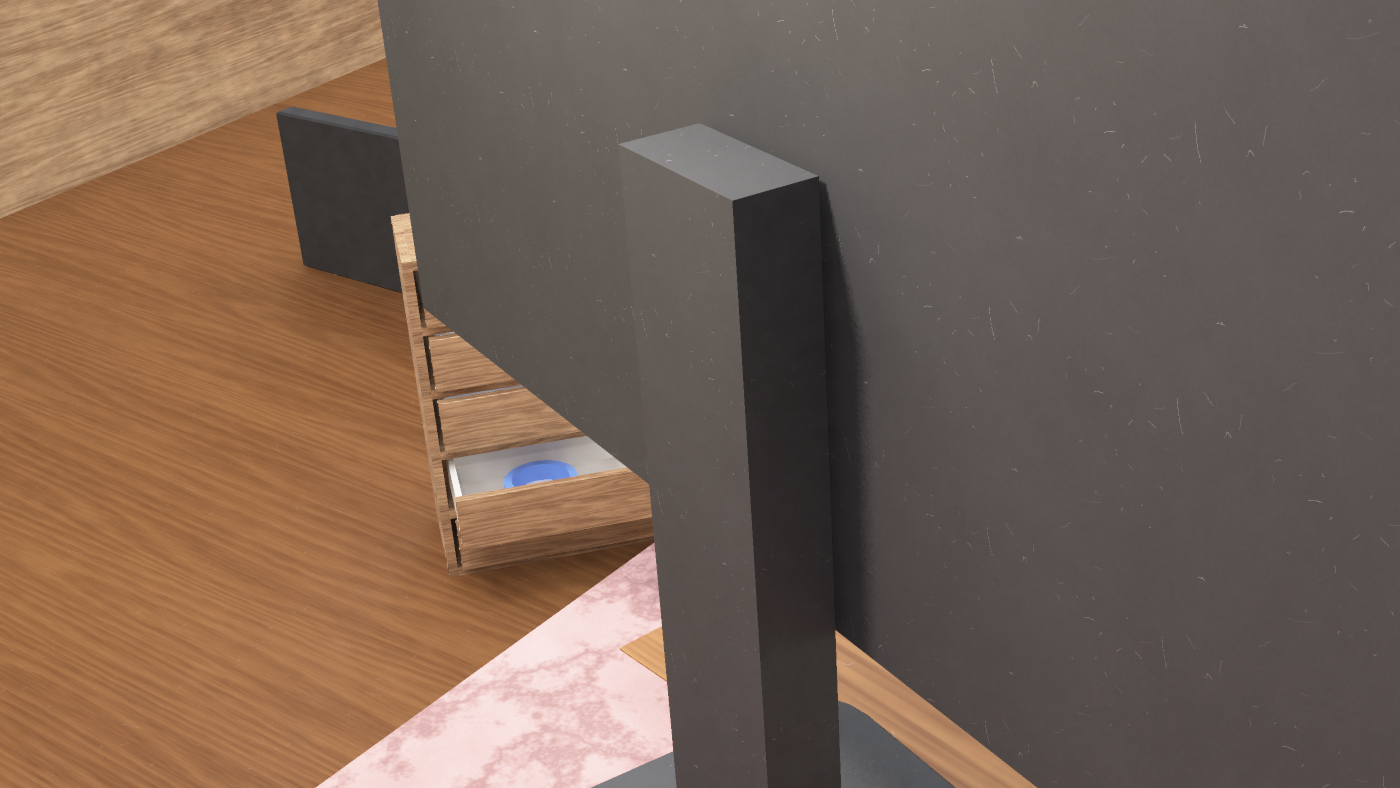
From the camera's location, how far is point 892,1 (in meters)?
0.38

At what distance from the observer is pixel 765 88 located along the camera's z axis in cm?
43.8

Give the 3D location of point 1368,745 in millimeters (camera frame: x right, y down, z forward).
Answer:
(124, 65, 325)

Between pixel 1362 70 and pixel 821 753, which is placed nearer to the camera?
pixel 1362 70

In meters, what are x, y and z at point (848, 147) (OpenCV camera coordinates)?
(0.035, -0.058, 0.414)

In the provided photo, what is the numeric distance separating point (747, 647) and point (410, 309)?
173.0 centimetres

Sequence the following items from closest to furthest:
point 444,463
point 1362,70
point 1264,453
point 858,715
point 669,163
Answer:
point 1362,70
point 1264,453
point 669,163
point 858,715
point 444,463

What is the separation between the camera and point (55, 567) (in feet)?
7.96

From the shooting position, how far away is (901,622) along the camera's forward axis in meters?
0.46

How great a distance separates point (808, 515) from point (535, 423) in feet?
5.93

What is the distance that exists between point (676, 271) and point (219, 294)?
116.43 inches

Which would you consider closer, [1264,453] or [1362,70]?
[1362,70]

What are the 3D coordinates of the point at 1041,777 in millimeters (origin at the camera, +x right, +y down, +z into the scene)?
(82, 92, 421)

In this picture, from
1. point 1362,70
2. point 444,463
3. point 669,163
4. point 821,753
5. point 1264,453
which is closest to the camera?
point 1362,70

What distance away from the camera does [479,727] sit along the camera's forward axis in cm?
69.8

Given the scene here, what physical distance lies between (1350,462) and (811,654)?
20.4cm

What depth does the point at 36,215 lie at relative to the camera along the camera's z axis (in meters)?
3.72

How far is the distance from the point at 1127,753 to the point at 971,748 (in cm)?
28.2

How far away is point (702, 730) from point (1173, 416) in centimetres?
22.2

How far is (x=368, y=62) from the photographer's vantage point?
15.082ft

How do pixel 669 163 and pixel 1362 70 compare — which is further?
pixel 669 163

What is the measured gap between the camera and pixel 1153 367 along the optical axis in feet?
1.13

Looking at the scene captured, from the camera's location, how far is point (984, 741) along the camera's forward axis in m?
0.44
